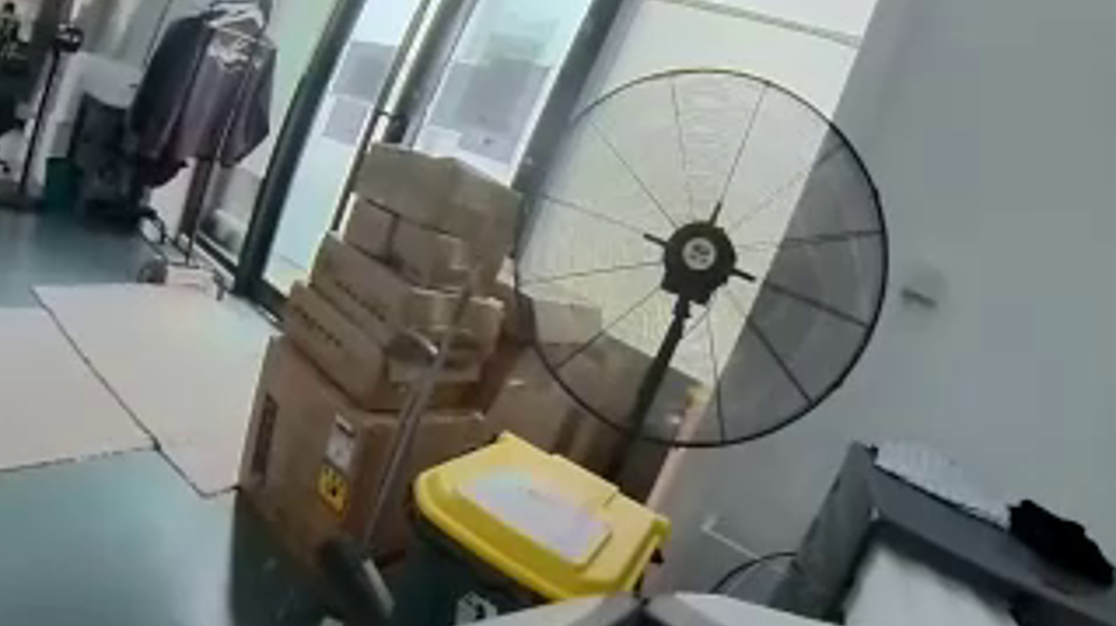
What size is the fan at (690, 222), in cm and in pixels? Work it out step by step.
Actual size ≈ 79.6 cm
Endpoints: (643, 78), (762, 436)
Size in pixels = √((762 - 643)² + (436 - 78)²) = 377 px
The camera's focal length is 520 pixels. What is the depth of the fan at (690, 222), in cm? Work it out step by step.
Distance from the camera = focal length · actual size / size in pixels = 520 · 79.6 / 377 = 109.8 cm
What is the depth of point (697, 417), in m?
1.12
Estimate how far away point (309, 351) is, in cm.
116.2
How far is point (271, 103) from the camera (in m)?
2.49
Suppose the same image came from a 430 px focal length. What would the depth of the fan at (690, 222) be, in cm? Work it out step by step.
Distance from the camera = focal length · actual size / size in pixels = 430 · 79.6 / 377 = 90.8 cm
